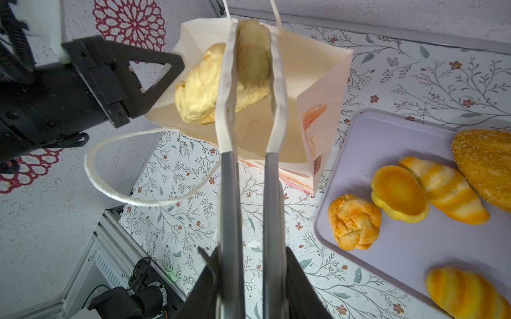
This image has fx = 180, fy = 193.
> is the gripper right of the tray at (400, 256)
no
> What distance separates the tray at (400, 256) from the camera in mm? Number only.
308
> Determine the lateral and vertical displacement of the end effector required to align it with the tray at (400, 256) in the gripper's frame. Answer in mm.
257 right, then 198 down
